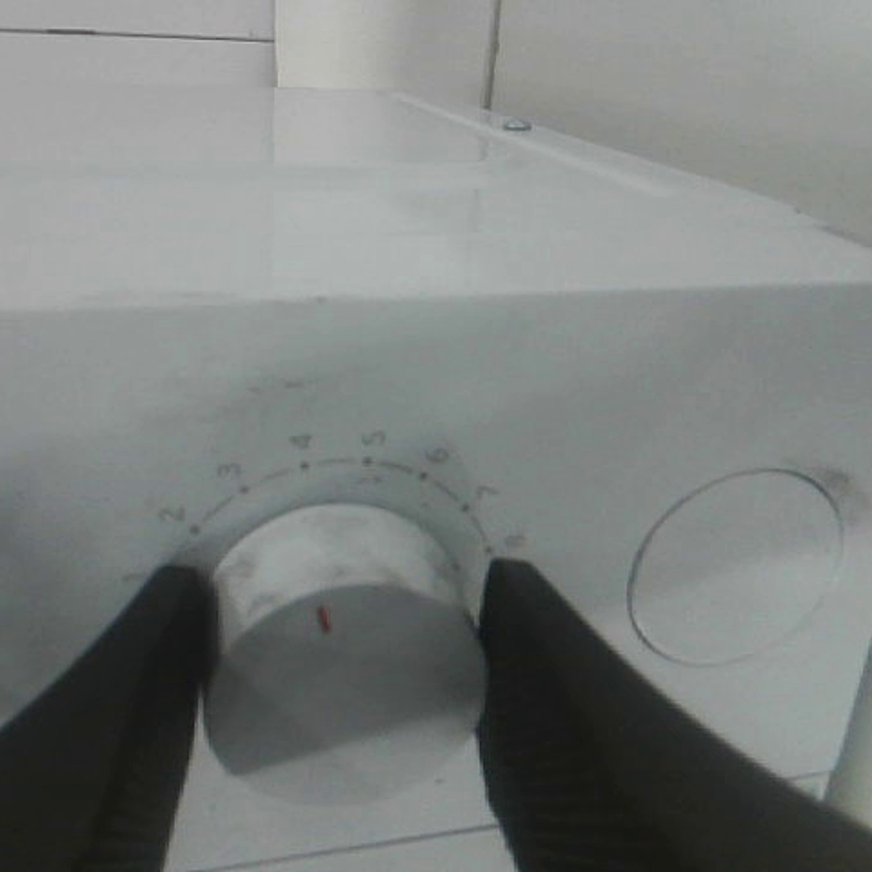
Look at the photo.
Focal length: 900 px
The estimated width of the round button seen at (738, 564) is 0.034 metres.
Ranking the round button seen at (738, 564) and the round control seen at (346, 689) by depth, the farther comes out as the round button.
distance from the round control seen at (346, 689) to the round button seen at (738, 564) is roughly 0.067 metres
